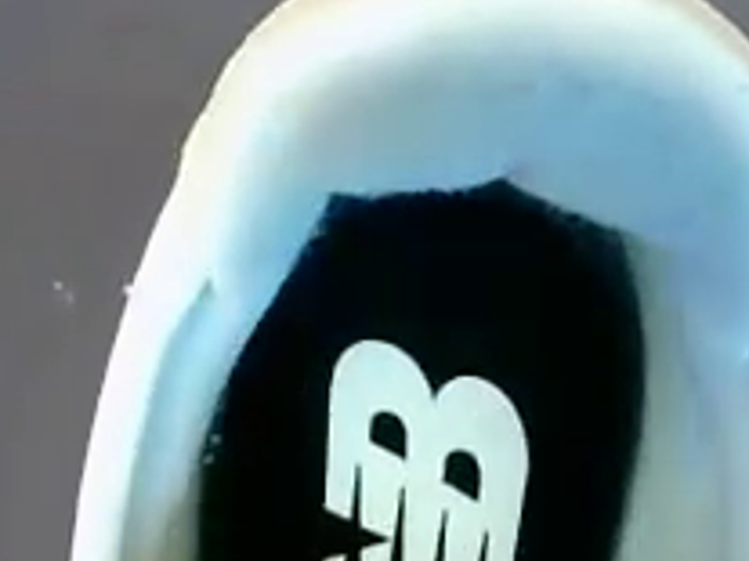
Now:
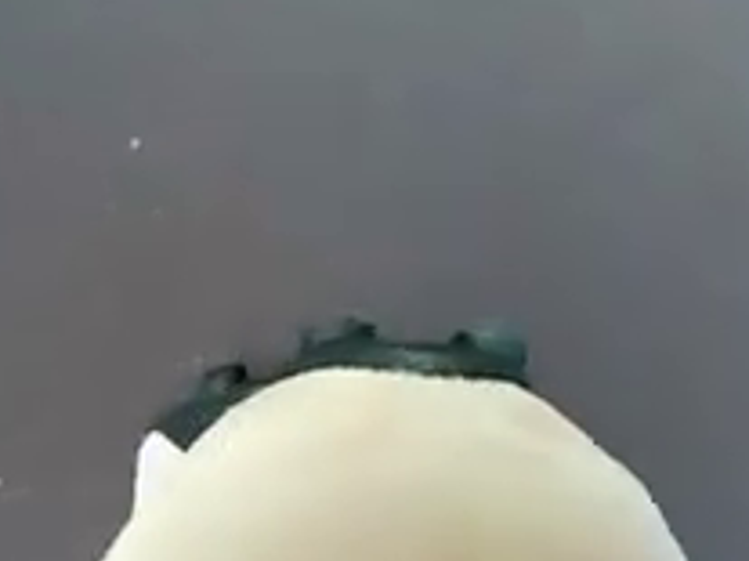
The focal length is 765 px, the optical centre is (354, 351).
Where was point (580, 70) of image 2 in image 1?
out of view
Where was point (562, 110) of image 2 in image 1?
out of view
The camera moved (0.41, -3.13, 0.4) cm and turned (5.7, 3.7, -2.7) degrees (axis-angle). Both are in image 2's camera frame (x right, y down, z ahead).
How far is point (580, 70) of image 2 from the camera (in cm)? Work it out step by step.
Same point in image 1: out of view, so can't triangulate
Estimated depth ~ 17.6 cm
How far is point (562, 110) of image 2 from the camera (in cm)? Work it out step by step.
Same point in image 1: out of view, so can't triangulate
Estimated depth ~ 17.4 cm
